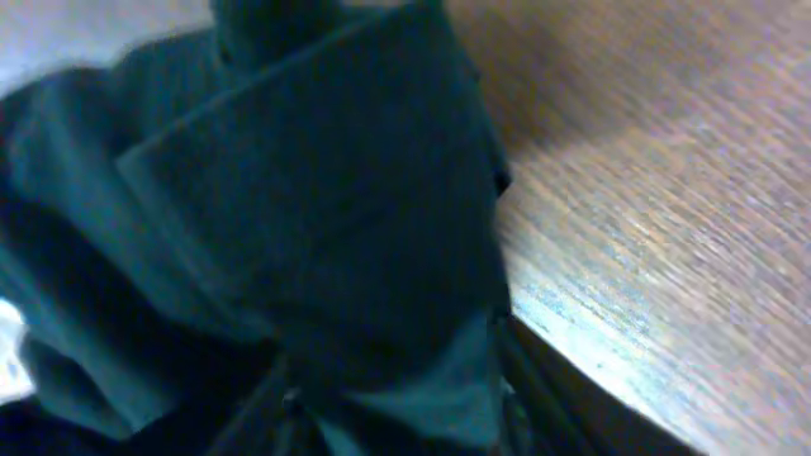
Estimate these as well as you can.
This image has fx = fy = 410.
Operator: Distance between end-effector fingertips and the black T-shirt at 318,215?
Robot: 0.042 m
